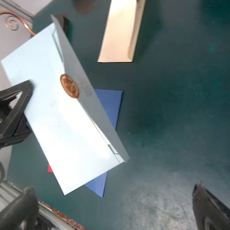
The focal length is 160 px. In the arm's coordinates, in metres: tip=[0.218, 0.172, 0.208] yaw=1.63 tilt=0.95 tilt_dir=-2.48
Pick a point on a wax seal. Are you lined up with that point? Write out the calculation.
Wax seal: at (70, 89)
Going straight down, the gripper lands at: (193, 172)
Error right in the image ≈ -0.088 m
Error up in the image ≈ 0.093 m
Image right, in the arm's axes = (cos(yaw), sin(yaw)) = (cos(1.63), sin(1.63)) = (-0.059, 0.998)
Image up, in the arm's axes = (-sin(yaw), cos(yaw)) = (-0.998, -0.059)
Move = error right · image right + error up · image up = -0.088 · (-0.059, 0.998) + 0.093 · (-0.998, -0.059) = (-0.088, -0.093) m
New position = tip + move = (0.218, 0.172) + (-0.088, -0.093) = (0.130, 0.079) m
Length of the move = √((-0.088)² + (-0.093)²) = 0.128 m
Lined up (within 0.02 m)? 0.128 ≥ 0.02, so no
